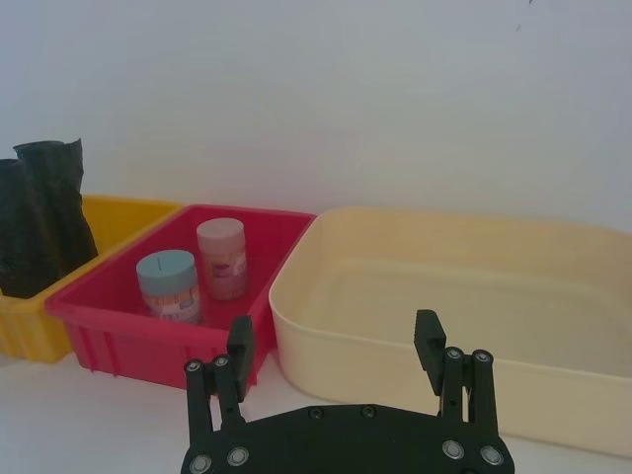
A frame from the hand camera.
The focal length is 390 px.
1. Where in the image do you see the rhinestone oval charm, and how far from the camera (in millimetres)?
Not visible.
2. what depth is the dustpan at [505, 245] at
Not found.
